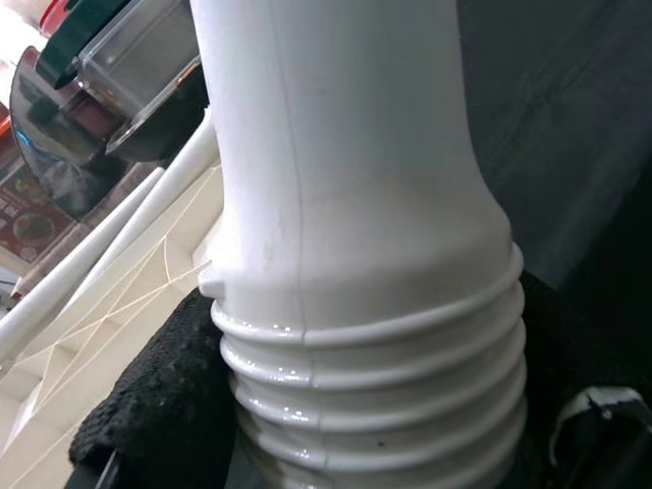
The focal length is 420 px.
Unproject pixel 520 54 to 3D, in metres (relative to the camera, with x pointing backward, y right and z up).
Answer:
(-0.264, 0.125, 0.123)

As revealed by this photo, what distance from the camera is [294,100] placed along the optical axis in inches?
2.20

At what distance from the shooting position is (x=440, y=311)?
0.183ft

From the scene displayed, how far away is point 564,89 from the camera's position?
21.5 cm

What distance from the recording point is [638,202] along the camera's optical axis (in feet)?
0.504

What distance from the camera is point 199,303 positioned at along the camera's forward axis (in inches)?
2.93

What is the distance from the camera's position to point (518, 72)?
0.253 metres

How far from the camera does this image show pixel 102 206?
3.230 ft

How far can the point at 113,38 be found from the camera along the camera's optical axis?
0.706m

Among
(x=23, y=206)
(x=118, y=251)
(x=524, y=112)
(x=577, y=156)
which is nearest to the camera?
(x=577, y=156)

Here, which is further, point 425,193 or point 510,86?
point 510,86

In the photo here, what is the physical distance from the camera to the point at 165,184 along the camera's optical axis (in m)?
0.464

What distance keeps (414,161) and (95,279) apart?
0.480 m

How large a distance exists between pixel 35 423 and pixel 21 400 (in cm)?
11.3

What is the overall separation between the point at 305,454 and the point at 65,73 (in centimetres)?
88.7

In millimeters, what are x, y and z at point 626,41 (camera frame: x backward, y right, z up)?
(-208, 152, 104)

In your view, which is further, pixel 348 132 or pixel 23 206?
pixel 23 206

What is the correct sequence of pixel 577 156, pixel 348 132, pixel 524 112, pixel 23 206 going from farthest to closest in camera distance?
pixel 23 206, pixel 524 112, pixel 577 156, pixel 348 132

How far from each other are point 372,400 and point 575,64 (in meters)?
0.242

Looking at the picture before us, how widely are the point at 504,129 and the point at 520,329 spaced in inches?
7.65

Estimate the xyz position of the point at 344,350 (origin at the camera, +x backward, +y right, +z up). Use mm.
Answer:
(-56, 3, -14)

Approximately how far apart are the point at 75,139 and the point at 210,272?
1.123 m

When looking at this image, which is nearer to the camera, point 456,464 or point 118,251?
point 456,464
